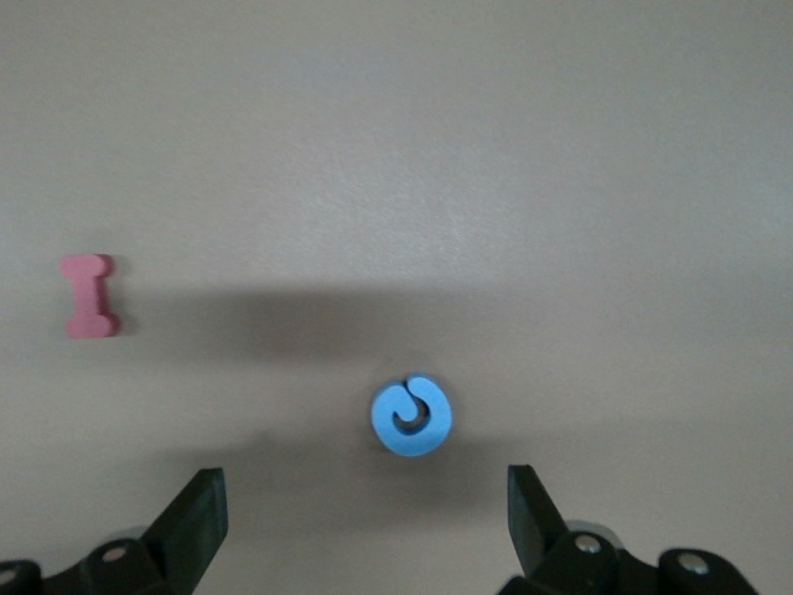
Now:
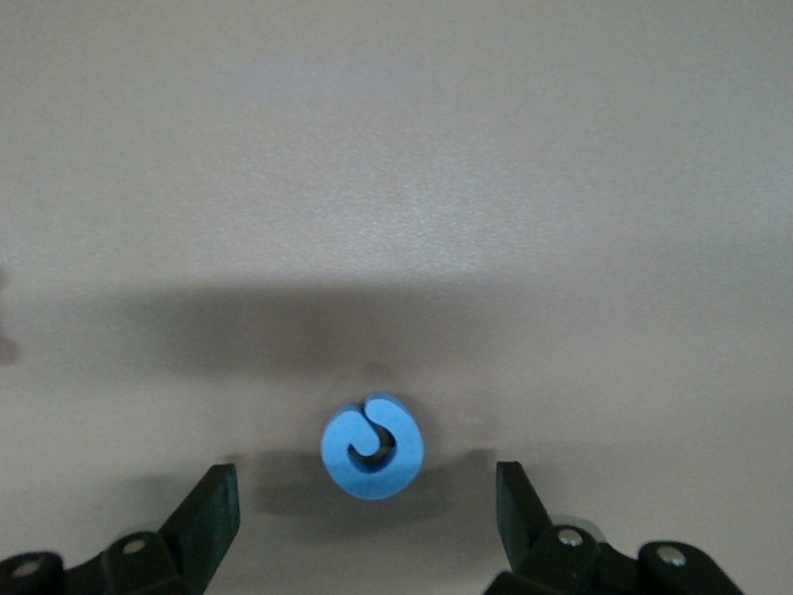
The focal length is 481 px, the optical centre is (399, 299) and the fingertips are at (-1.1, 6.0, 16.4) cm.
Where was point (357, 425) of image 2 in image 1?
[401, 397]
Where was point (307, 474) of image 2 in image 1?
[357, 434]
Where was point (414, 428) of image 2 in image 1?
[445, 401]
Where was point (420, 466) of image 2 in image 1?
[449, 432]
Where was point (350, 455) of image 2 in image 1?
[394, 420]
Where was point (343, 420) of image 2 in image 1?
[390, 393]
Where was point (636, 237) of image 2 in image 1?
[628, 261]
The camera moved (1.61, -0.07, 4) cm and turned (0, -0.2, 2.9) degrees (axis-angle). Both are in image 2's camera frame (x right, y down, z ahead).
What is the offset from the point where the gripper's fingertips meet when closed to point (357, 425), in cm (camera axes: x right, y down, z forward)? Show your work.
Same point in image 1: (401, 397)
Lens distortion: small
With the camera's turn undone = (401, 397) rotated by (0, 0.2, -2.9) degrees = (408, 397)
Disparity in x = 408 − 357 = 51 px
Pixels from centre = 408 − 399 = 9 px
Depth = (focal length × move right − pixels from centre × move ahead) / disparity = (481 × 1.61 − 9 × 4) / 51 = (774.41 − 36) / 51 = 738.41 / 51 = 14.5 cm
Right of the camera = (x − centre x) × depth / focal length = (357 − 399) × 14.5 / 481 = -1.3 cm
Down from the camera = (y − centre y) × depth / focal length = (425 − 299) × 14.5 / 481 = 3.8 cm
From the fingertips = (right, down, depth) − fingertips = (-1.3, 3.8, 14.5) − (-1.1, 6.0, 16.4) = (-0.2, -2.2, -1.9) cm
Between the fingers? no
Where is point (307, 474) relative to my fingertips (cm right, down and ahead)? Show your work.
Same point in image 1: (357, 434)
Lens distortion: small
With the camera's turn undone = (357, 434) rotated by (0, 0.2, -2.9) degrees = (366, 436)
Disparity in x = 366 − 307 = 59 px
Pixels from centre = 366 − 399 = -33 px
Depth = (focal length × move right − pixels from centre × move ahead) / disparity = (481 × 1.61 − (-33) × 4) / 59 = (774.41 − (-132)) / 59 = 906.41 / 59 = 15.4 cm
Right of the camera = (x − centre x) × depth / focal length = (307 − 399) × 15.4 / 481 = -2.9 cm
Down from the camera = (y − centre y) × depth / focal length = (474 − 299) × 15.4 / 481 = 5.6 cm
From the fingertips = (right, down, depth) − fingertips = (-2.9, 5.6, 15.4) − (-1.1, 6.0, 16.4) = (-1.8, -0.4, -1.0) cm
Between the fingers? yes
